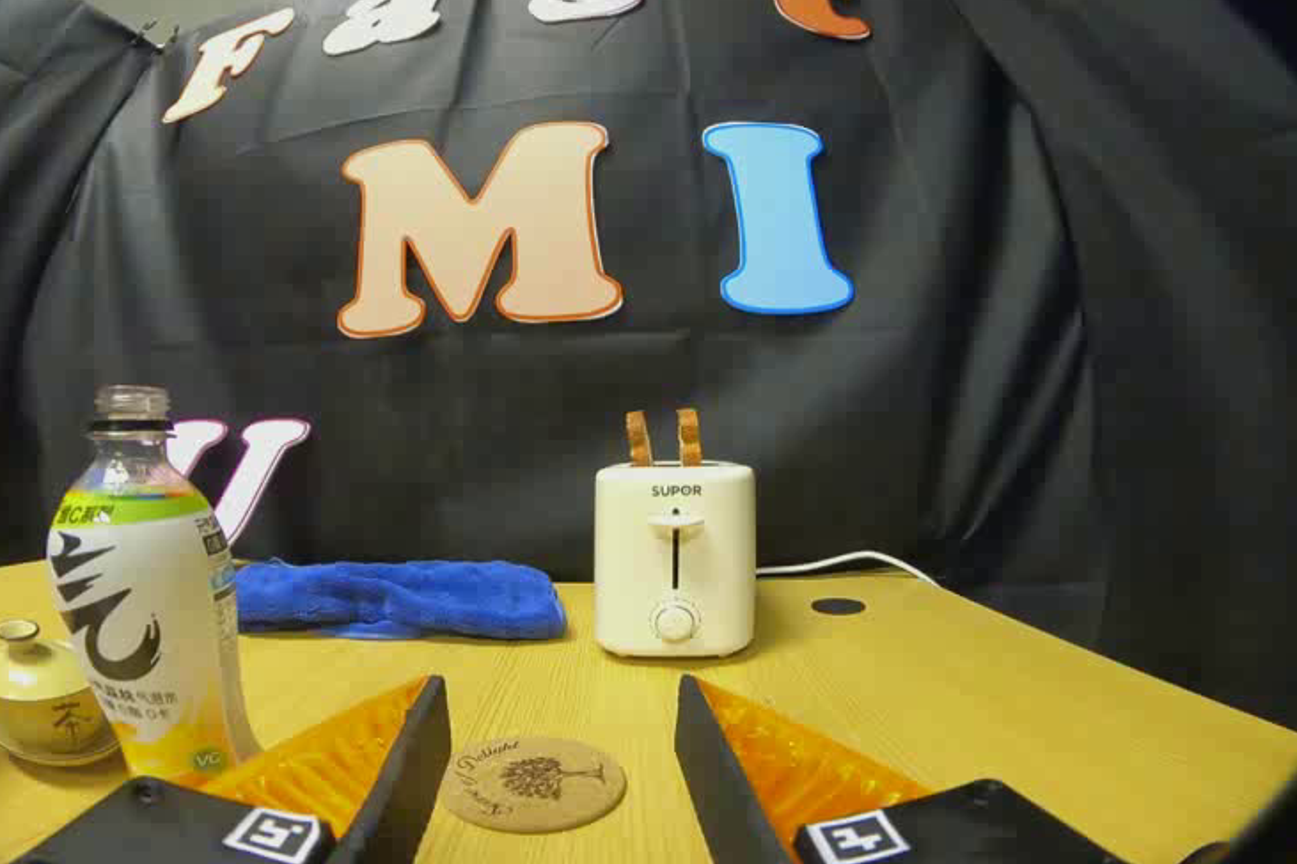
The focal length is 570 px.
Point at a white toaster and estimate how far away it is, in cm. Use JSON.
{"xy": [675, 511], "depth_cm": 40.7}
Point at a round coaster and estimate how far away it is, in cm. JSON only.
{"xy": [526, 783], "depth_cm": 24.7}
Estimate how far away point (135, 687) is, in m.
0.120
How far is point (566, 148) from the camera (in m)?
0.691
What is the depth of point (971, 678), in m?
0.304
